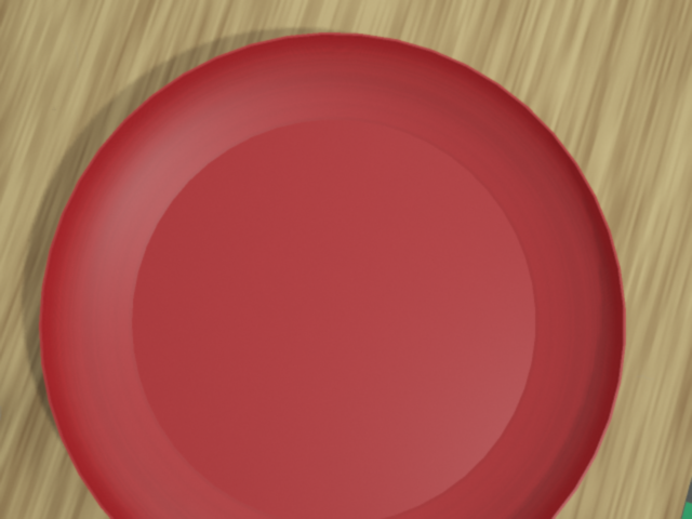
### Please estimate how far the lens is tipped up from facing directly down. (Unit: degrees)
6°

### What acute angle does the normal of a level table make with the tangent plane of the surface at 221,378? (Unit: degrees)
90°

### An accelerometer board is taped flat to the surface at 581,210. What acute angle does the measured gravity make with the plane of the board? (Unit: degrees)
38°

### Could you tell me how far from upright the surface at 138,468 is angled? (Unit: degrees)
60°

